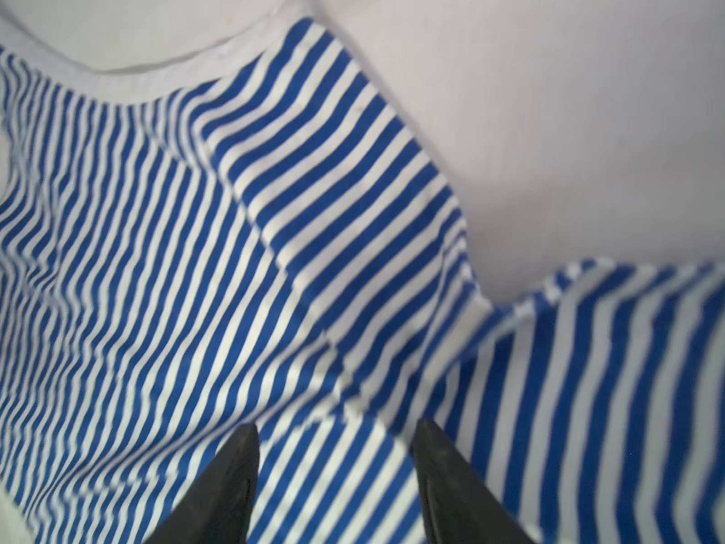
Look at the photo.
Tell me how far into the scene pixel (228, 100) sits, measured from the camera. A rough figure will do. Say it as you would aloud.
Five inches

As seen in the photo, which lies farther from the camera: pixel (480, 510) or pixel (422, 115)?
Pixel (422, 115)

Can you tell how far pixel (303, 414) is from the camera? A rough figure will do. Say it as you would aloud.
Five inches

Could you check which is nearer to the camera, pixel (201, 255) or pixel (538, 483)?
Pixel (538, 483)

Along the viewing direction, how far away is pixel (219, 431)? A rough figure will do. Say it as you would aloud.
Five inches

